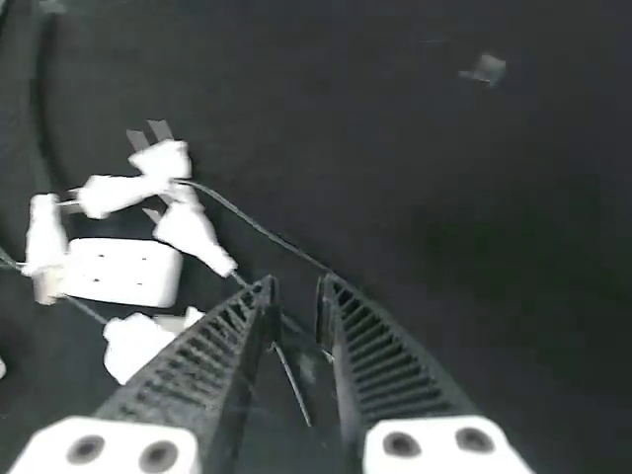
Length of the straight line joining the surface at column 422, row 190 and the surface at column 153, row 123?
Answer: Looks like 5.9 inches.
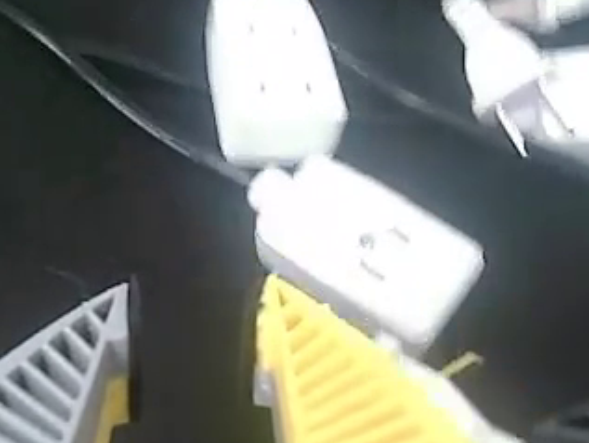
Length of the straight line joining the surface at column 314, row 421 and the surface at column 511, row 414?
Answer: Looks like 5.1 inches.
